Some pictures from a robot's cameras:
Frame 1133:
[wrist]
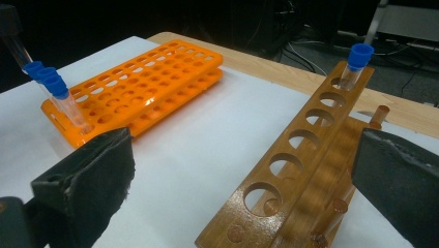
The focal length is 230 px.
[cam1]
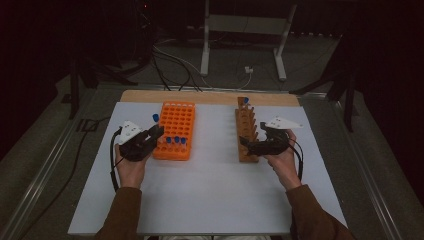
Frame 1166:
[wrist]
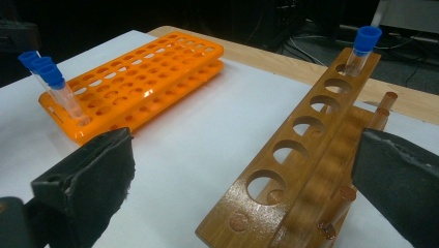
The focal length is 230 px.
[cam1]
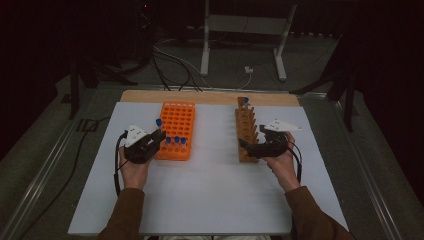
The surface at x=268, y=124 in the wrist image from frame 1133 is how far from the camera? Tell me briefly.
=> Roughly 30.5 cm.
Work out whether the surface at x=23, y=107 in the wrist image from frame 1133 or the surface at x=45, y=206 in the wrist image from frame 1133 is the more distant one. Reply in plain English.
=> The surface at x=23, y=107 in the wrist image from frame 1133, by depth.
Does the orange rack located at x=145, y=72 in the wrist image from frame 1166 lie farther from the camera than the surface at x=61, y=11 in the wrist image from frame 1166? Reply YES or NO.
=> NO
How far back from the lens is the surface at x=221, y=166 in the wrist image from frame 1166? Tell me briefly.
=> Looks like 24.7 cm.
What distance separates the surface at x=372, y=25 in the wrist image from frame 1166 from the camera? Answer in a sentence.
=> It's 131.7 cm away.
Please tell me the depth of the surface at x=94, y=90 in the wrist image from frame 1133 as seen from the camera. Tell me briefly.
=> 31.7 cm.
